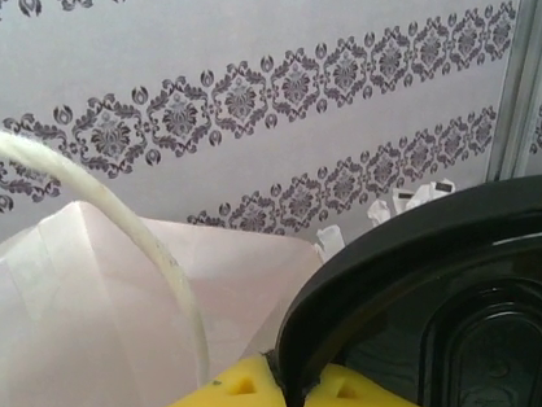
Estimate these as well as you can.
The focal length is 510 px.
- depth to the point at 223,224: 51.4 centimetres
- the point at 335,192/the point at 178,162 closer to camera: the point at 178,162
- farther object (the point at 169,166 | the point at 339,393): the point at 169,166
- the point at 8,205 vs the point at 406,1 closest: the point at 8,205
- estimated 3D distance, the point at 178,162 to the point at 335,192: 19.9 centimetres
